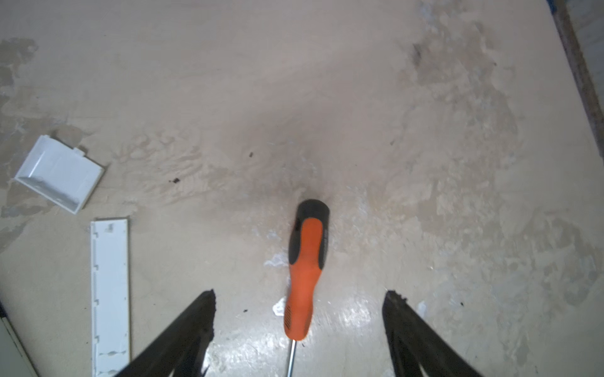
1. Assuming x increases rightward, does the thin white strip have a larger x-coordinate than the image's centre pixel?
no
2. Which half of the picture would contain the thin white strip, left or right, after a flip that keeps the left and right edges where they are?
left
